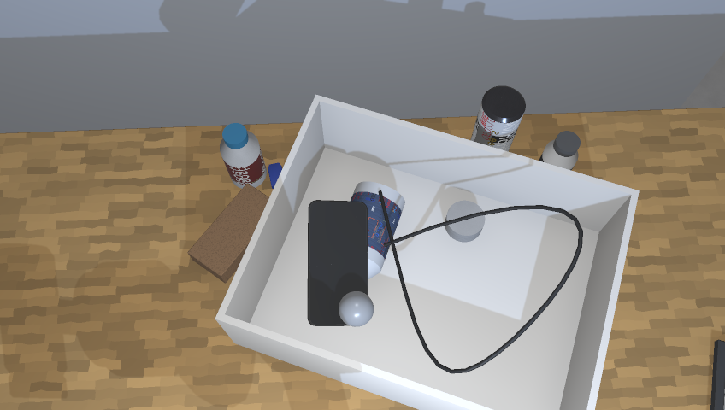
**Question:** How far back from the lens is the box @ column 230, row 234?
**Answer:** 84.9 centimeters

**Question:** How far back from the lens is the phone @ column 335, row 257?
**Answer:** 78.1 centimeters

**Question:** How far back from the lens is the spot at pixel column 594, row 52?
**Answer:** 142.0 centimeters

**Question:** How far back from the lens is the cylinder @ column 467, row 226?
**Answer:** 85.7 centimeters

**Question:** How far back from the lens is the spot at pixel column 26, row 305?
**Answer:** 84.4 centimeters

